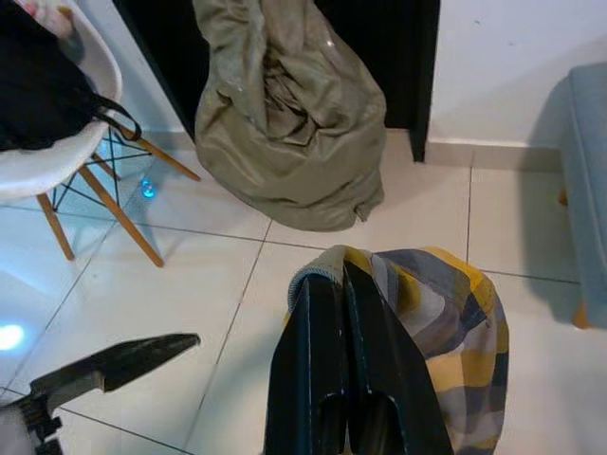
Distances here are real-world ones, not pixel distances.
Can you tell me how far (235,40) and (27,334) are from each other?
1.00 meters

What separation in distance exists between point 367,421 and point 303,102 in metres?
0.81

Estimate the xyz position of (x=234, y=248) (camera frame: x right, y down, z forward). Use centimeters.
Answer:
(-19.9, 8.2, 110.9)

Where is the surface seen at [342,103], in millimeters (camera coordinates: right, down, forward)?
(83, -245, 805)

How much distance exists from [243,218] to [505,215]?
0.73 meters

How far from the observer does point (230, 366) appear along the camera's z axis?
926 millimetres

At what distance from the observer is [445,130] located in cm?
104.0

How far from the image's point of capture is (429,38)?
33.49 inches

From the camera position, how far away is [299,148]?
0.88 meters

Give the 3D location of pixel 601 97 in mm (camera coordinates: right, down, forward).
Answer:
(557, -229, 712)

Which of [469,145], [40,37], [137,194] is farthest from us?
[137,194]

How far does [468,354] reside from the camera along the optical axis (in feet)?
0.49

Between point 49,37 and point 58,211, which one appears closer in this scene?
point 49,37

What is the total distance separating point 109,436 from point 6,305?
23.04 inches

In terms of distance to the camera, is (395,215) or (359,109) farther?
(395,215)

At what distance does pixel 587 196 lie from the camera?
2.175 feet

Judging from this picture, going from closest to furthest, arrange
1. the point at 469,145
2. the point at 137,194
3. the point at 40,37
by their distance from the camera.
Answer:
the point at 40,37 → the point at 469,145 → the point at 137,194

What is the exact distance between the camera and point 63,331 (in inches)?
42.47

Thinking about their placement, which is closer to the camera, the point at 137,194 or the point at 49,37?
the point at 49,37

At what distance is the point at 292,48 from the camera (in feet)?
2.71

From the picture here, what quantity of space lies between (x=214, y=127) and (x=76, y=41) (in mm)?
374

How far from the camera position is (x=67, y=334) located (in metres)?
1.07

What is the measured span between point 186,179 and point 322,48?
0.68 meters
